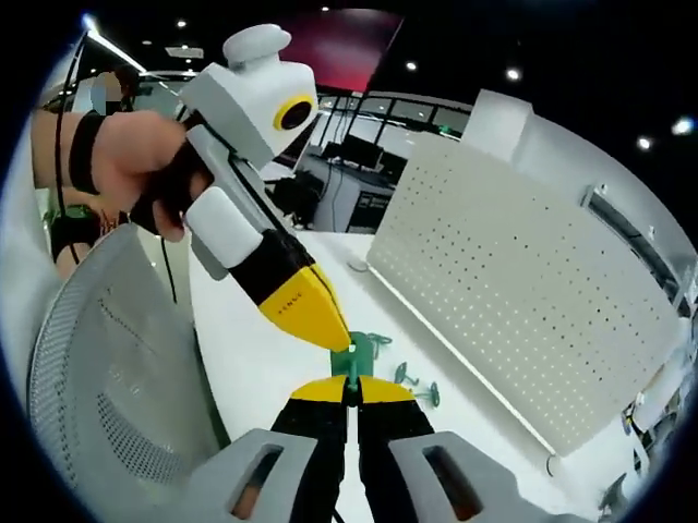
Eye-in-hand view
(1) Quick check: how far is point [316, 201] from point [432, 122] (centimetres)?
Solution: 256.4 cm or so.
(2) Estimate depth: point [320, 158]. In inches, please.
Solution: 105.7 in from the camera.
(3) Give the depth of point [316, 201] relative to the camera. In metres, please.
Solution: 2.556 m, roughly.
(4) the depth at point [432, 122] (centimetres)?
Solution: Roughly 319.9 cm from the viewpoint.
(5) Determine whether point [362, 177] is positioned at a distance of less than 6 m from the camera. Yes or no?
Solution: yes
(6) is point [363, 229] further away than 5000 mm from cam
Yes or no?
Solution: no
